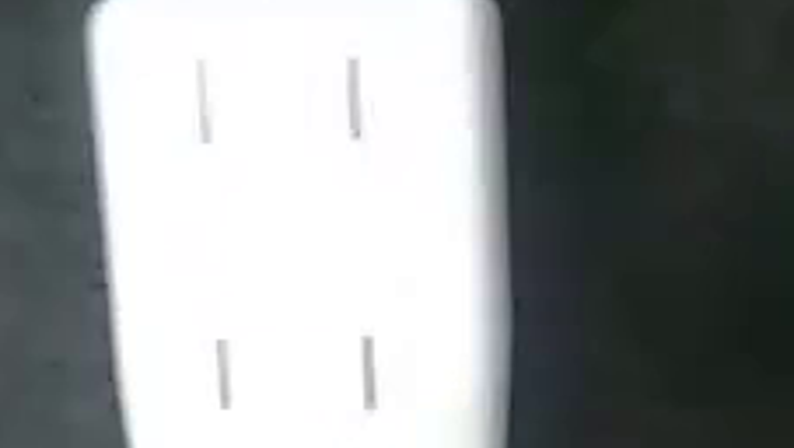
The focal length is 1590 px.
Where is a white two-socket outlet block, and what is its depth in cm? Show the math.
Position in the image: (299, 124)
Endpoints: (114, 316), (509, 302)
Apparent size = sqrt((509 - 114)^2 + (316 - 302)^2) = 395 px
Physical size ≈ 3.4 cm
Depth = focal length * physical size / apparent size = 1590 * 3.4 / 395 = 13.7 cm
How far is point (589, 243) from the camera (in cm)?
14.5
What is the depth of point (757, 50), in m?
0.141
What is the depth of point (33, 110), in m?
0.151
